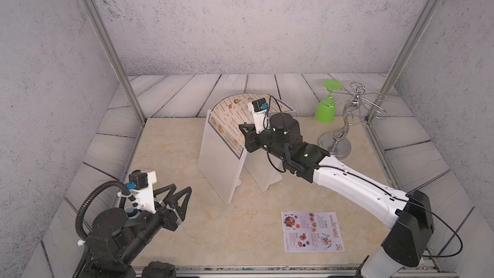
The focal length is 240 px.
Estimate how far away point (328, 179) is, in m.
0.53
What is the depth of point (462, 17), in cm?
74.0
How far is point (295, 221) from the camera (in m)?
0.89
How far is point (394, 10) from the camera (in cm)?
87.5
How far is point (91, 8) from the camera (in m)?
0.84
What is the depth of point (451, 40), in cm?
78.5
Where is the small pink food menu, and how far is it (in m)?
(313, 231), 0.871 m
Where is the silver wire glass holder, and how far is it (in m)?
(367, 106), 0.913 m
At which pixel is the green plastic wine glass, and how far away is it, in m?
(325, 109), 1.029 m
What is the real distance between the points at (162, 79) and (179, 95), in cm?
10.7
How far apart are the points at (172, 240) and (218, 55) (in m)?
0.74
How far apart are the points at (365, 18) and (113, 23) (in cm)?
94.3
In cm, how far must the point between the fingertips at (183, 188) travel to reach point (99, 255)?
22.8
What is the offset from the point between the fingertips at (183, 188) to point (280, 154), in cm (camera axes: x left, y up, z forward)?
-24.7, 8.5, -0.2
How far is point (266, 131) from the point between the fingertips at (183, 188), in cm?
26.6
